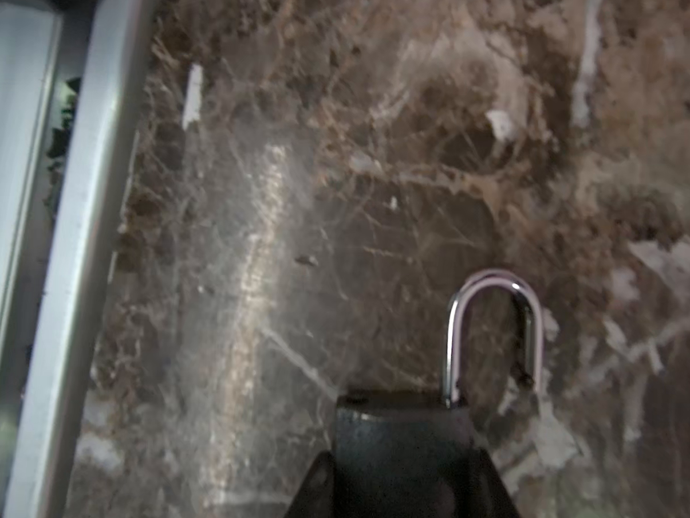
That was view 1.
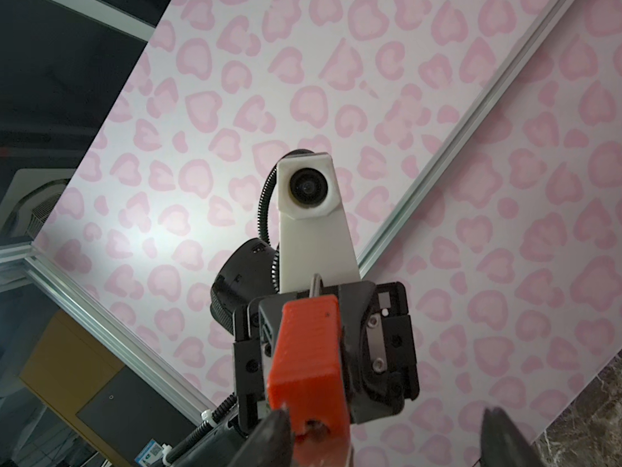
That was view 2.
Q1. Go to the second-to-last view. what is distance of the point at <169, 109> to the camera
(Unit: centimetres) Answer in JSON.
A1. {"result_cm": 10.6}

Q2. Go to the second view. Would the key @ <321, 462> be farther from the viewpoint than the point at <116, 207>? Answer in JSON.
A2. {"result": false}

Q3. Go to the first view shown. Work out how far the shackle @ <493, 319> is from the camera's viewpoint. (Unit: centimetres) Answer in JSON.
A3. {"result_cm": 9.6}

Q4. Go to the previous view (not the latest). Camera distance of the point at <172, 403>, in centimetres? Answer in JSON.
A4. {"result_cm": 10.7}

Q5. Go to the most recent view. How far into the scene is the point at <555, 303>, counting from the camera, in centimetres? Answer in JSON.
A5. {"result_cm": 58.3}

